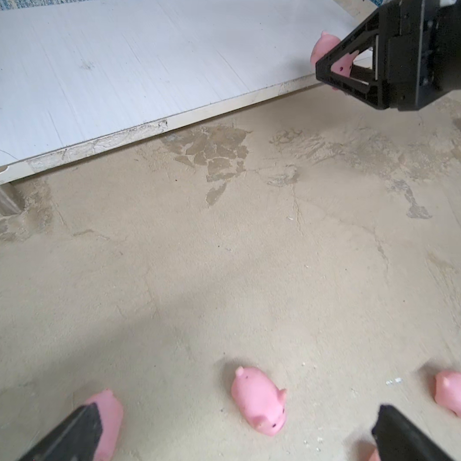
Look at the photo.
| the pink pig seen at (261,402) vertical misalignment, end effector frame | Down by 4.4 inches. |
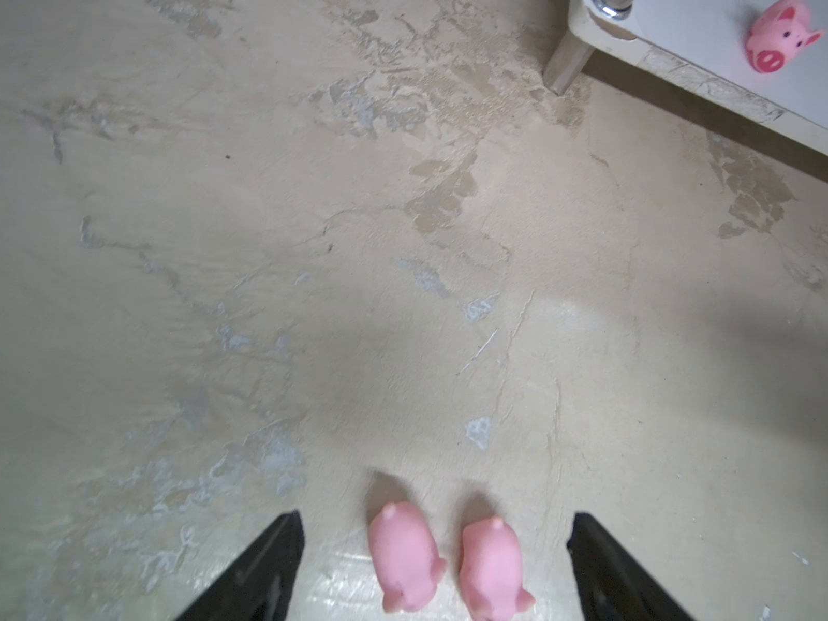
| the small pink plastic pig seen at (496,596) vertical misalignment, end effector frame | Down by 4.1 inches. |
